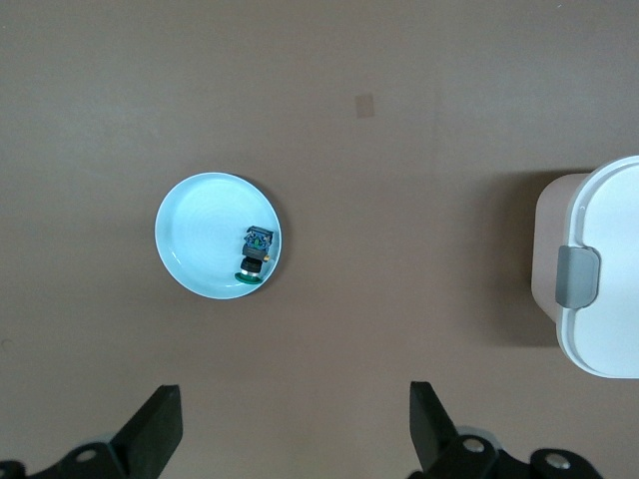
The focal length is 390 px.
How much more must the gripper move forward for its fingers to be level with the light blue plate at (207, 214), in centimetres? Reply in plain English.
Looking down the gripper's axis, the fingertips are behind the light blue plate at (207, 214) by 40.5 cm.
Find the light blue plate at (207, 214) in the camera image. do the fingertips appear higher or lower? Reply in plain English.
In the camera image, the fingertips appear lower than the light blue plate at (207, 214).
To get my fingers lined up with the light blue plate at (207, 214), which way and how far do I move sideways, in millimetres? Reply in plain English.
The arm's lateral step to align the jaws with the light blue plate at (207, 214) is 158 mm left.
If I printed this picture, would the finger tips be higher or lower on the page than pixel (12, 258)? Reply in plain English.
The finger tips are lower in the picture.
